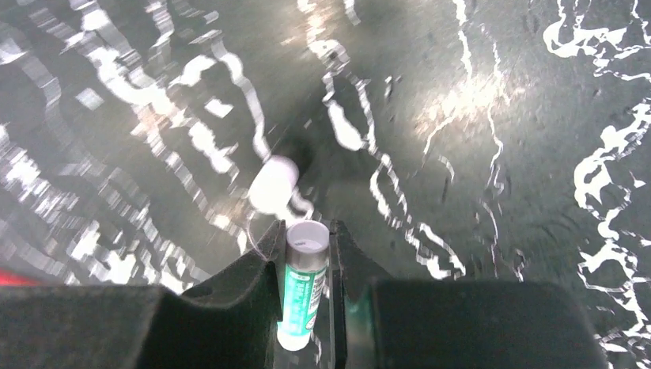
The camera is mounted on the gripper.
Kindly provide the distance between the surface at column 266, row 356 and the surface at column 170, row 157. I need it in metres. Approx. 0.151 m
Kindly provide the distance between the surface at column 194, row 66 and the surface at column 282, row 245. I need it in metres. Approx. 0.105 m
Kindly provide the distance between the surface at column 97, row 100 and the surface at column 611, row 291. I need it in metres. Approx. 0.308 m
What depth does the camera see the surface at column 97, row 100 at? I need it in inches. Approx. 7.1 in
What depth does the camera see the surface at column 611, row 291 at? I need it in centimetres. Approx. 19.8 cm
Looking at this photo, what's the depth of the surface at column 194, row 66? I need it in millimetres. Approx. 166 mm
